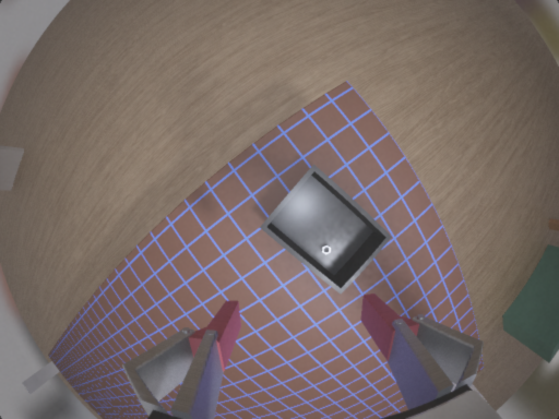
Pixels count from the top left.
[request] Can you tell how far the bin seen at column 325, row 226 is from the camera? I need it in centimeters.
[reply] I'd say 32.5 cm.
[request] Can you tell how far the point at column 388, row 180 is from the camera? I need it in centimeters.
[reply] I'd say 31.7 cm.
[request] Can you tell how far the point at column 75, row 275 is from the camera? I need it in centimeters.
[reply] I'd say 106.0 cm.
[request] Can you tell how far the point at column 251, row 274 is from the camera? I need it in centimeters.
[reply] I'd say 34.0 cm.
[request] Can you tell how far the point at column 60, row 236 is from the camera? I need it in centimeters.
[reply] I'd say 105.0 cm.
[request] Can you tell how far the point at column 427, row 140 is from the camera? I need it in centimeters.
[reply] I'd say 87.1 cm.
